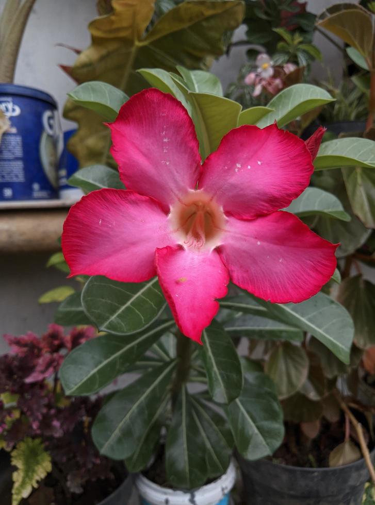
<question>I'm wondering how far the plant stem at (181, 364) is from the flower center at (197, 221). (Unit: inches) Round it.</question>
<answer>4 inches</answer>
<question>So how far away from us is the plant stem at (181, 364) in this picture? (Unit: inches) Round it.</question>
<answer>9 inches</answer>
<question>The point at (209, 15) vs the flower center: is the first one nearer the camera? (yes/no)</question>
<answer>no</answer>
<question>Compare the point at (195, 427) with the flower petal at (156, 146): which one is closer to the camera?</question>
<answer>the flower petal at (156, 146)</answer>
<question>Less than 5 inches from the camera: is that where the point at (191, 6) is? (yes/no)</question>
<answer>no</answer>
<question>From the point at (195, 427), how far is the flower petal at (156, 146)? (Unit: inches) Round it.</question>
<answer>6 inches</answer>
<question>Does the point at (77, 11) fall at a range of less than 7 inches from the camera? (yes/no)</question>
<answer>no</answer>
